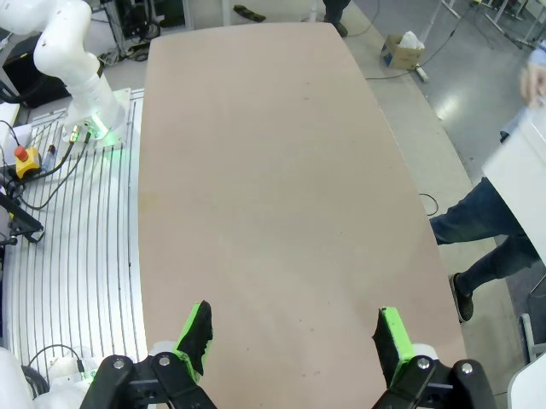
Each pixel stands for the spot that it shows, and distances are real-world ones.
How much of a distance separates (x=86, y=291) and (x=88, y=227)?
0.174 m

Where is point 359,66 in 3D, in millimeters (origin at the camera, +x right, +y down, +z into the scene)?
(678, -1189, 2151)

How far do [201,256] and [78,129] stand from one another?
588 mm

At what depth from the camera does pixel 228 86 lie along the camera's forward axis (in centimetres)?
73.0

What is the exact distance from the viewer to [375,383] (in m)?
0.470

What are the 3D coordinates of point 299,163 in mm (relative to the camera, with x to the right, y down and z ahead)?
(54, -113, 644)

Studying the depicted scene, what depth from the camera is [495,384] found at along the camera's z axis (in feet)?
3.970

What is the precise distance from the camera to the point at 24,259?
0.650m

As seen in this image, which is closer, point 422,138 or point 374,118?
point 374,118

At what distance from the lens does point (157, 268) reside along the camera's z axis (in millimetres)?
537

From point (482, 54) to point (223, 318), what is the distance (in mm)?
3753

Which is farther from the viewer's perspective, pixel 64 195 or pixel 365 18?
pixel 365 18

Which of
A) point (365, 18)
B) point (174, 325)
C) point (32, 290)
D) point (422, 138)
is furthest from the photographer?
point (365, 18)

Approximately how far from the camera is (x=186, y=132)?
66.5 centimetres

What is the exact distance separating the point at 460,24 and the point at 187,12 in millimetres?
3256

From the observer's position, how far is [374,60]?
2.202 m

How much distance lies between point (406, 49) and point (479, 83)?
0.973 metres

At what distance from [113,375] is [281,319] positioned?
0.465 meters

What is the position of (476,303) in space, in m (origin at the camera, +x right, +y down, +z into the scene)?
(1.143, 0.496, 1.408)

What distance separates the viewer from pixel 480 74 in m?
2.338

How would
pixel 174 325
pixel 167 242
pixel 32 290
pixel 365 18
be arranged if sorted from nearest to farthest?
pixel 174 325 < pixel 167 242 < pixel 32 290 < pixel 365 18

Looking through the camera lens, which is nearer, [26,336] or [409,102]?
[26,336]

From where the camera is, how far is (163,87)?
72.4 centimetres
